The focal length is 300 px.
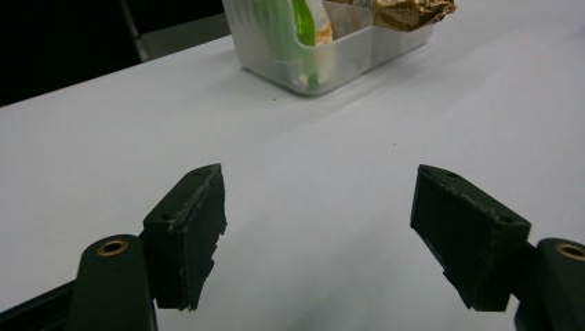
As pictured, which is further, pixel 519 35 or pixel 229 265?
pixel 519 35

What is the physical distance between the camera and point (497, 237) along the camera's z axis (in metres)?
0.067

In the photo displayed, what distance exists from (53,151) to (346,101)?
25.7 centimetres

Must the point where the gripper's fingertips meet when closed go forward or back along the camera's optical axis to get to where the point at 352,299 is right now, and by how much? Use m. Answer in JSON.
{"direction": "forward", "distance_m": 0.027}

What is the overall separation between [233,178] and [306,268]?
8.5cm

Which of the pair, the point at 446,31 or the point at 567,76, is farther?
the point at 446,31

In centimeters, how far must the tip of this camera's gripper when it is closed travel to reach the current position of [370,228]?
7.2

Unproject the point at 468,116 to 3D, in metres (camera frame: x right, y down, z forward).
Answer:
(0.147, -0.040, 0.246)

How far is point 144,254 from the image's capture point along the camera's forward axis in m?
0.065

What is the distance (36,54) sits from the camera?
119.7 cm

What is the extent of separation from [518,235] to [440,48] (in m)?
0.354

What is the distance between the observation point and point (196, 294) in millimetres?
74

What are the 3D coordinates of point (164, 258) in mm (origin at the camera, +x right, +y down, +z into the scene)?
(-29, 22, 68)

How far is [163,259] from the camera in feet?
0.225

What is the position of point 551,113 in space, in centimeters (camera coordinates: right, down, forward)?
(21.0, -4.1, 23.9)

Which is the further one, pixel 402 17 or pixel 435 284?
pixel 402 17

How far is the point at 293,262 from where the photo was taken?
0.156 metres

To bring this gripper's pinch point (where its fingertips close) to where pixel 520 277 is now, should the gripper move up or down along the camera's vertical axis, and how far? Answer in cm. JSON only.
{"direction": "down", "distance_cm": 1.9}

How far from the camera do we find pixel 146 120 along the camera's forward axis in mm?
275

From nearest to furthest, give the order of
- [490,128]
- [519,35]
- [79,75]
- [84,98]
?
[490,128] < [84,98] < [519,35] < [79,75]

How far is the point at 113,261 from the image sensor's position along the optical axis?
6.1 centimetres

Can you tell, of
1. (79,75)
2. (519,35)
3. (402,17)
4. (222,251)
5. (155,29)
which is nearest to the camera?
(222,251)

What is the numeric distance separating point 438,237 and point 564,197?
0.148 metres

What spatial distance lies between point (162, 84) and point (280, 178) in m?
0.211

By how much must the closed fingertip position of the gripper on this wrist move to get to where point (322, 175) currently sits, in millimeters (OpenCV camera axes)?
(10, 1, 91)

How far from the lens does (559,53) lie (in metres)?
0.324

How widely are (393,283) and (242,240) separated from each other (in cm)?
8.2
